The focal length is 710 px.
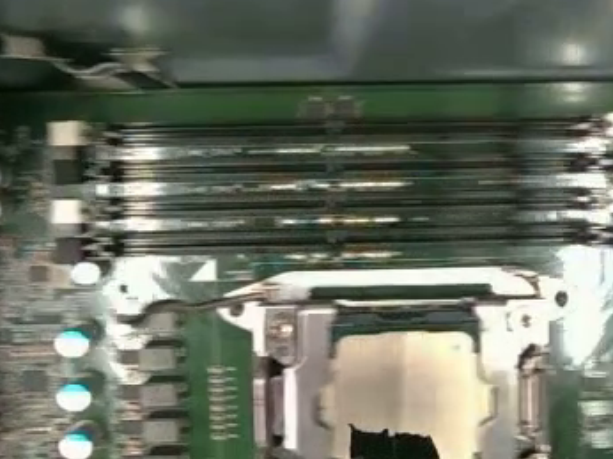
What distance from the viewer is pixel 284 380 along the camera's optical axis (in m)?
0.20

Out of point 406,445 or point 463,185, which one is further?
point 463,185

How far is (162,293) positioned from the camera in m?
0.21

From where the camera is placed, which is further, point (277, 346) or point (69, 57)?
point (277, 346)

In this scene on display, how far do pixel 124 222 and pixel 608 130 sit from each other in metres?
0.14

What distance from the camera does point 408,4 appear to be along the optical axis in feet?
0.39

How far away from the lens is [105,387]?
8.22 inches

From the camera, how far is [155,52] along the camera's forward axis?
0.17 m

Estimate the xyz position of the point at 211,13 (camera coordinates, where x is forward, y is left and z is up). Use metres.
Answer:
(0.132, 0.018, 0.041)

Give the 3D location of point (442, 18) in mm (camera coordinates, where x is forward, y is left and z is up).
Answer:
(130, -26, 40)

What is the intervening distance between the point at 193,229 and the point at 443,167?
0.07 m

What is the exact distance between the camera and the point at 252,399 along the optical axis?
0.21m

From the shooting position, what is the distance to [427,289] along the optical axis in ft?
0.66

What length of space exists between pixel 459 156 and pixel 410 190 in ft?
0.06

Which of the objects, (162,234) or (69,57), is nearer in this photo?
(69,57)

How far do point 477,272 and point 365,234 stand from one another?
1.35 inches

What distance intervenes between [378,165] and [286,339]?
56mm

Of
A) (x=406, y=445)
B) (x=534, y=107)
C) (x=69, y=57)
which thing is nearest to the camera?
(x=406, y=445)

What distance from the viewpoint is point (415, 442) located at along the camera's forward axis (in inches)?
5.99

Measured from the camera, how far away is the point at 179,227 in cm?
20.4

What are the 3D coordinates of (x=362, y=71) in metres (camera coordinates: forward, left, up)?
(0.186, -0.015, 0.042)

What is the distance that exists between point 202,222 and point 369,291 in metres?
0.05

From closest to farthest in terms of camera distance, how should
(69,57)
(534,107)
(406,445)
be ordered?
(406,445)
(69,57)
(534,107)
